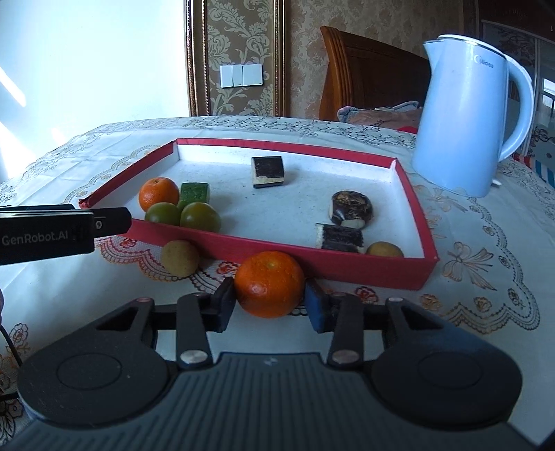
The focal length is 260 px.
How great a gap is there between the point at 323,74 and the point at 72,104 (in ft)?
3.735

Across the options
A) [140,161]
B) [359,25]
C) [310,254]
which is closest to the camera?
[310,254]

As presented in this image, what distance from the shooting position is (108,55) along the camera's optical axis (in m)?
0.666

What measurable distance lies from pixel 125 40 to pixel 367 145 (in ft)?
2.949

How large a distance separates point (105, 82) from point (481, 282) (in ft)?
3.679

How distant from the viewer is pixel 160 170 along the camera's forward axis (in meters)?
0.337

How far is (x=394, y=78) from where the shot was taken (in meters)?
1.231

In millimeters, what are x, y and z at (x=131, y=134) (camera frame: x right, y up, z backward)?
(-337, 207, -547)

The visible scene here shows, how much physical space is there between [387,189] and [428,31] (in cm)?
203.3

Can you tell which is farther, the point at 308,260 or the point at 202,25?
the point at 202,25

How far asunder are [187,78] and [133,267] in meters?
0.849

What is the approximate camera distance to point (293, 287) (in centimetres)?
12.9

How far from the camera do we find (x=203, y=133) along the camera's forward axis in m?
0.497

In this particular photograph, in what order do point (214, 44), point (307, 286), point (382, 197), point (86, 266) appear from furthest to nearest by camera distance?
point (214, 44)
point (382, 197)
point (86, 266)
point (307, 286)

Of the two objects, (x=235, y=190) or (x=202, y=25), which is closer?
(x=235, y=190)

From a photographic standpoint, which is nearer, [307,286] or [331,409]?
[331,409]

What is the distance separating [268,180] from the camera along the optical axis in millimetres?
286

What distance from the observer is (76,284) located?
0.172 m

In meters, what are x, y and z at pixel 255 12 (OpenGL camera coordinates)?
(-0.055, 0.816, -0.780)

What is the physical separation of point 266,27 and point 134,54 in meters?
0.526

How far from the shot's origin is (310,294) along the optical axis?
11.6cm

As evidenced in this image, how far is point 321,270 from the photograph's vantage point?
17.6cm

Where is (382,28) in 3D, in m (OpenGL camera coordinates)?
(0.681, 1.150, -1.128)
